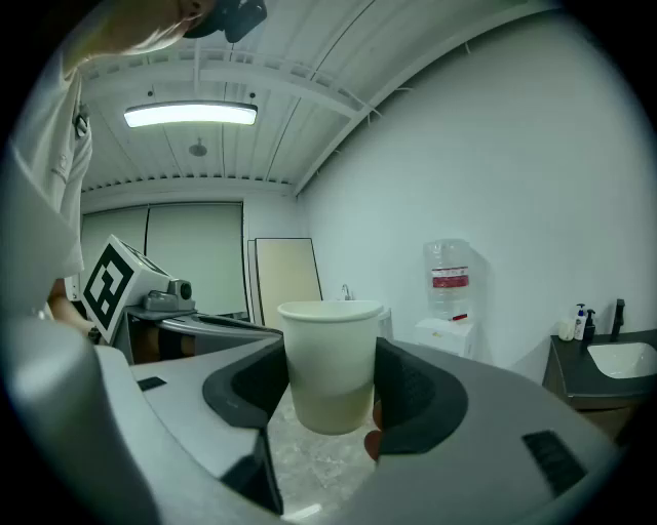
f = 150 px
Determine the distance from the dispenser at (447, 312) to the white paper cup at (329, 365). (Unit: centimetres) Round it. 88
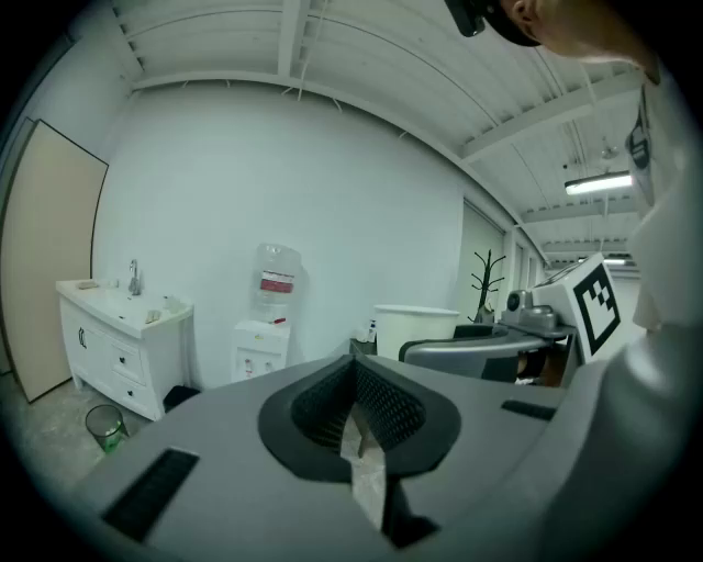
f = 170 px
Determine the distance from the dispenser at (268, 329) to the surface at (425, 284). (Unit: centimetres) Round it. 138
